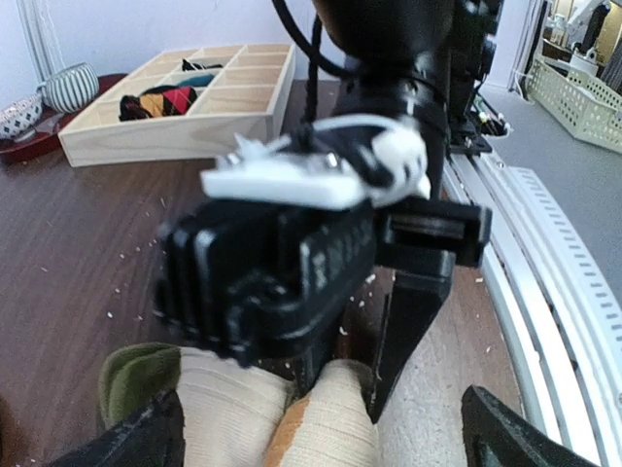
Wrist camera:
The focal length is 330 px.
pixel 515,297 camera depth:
21.7 cm
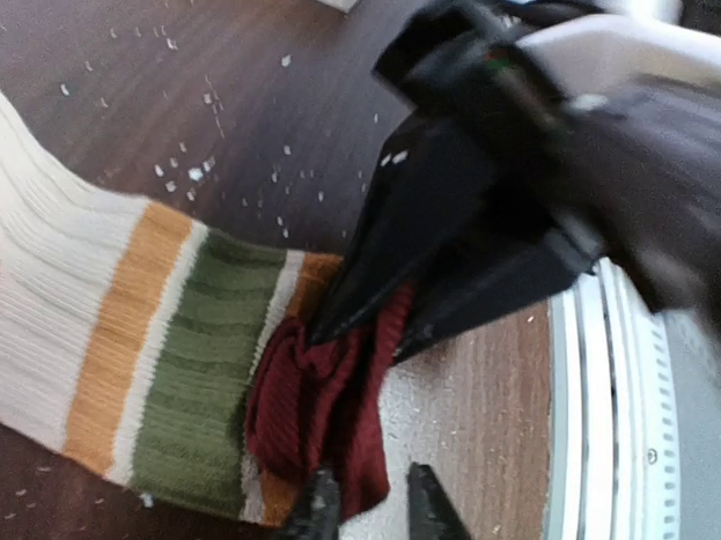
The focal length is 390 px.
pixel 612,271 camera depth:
23.6 cm
